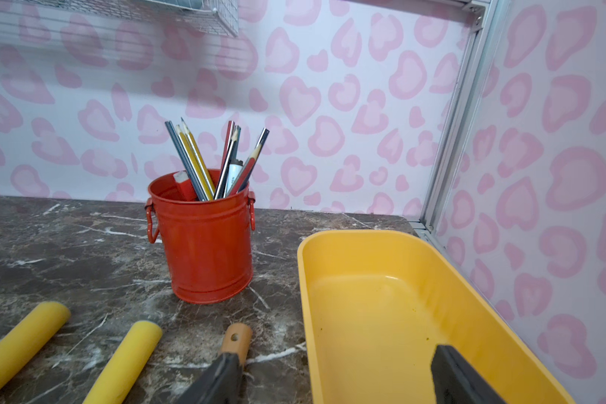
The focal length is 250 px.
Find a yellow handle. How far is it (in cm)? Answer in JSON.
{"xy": [120, 374], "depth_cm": 18.8}
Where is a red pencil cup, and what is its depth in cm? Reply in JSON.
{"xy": [204, 231], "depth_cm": 24.2}
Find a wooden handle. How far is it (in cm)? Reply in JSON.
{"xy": [237, 338], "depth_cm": 21.9}
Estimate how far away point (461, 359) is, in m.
0.087
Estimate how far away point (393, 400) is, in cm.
21.2
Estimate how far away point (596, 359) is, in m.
0.267
